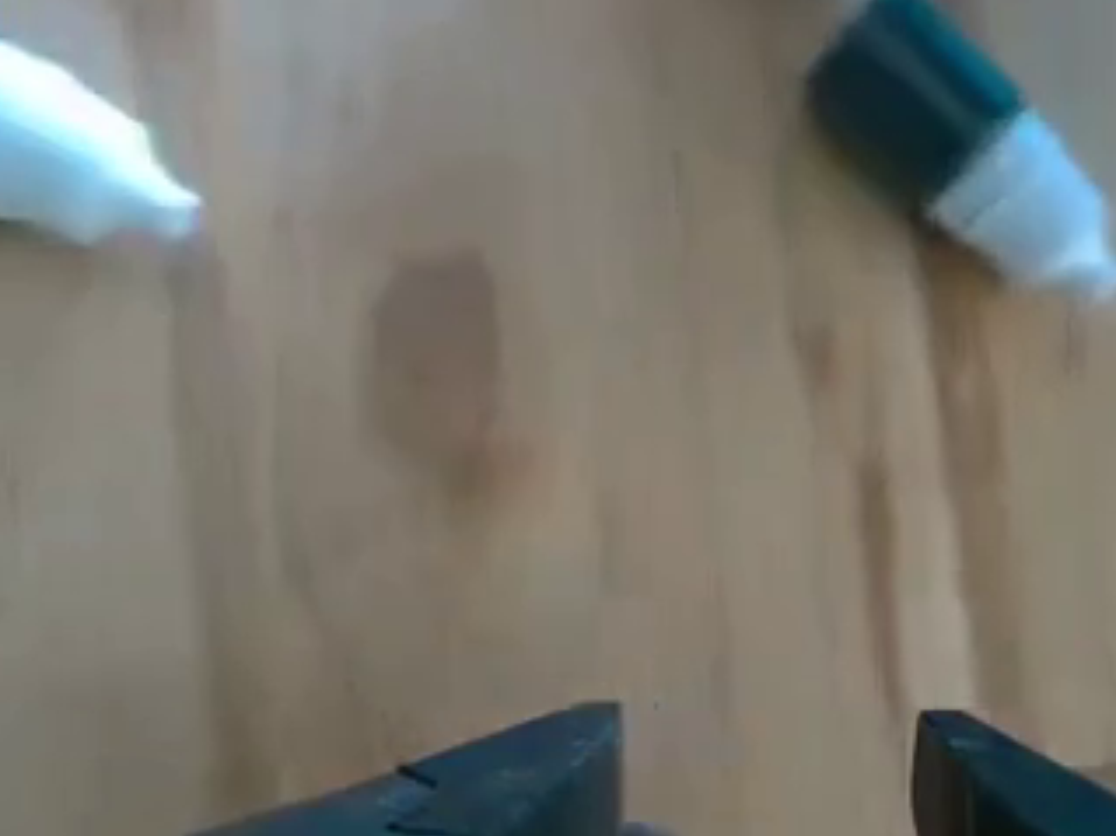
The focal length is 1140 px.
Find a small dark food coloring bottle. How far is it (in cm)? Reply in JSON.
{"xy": [921, 113], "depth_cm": 14.3}
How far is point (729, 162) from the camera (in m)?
0.153
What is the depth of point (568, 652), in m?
0.140
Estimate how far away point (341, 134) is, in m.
0.143
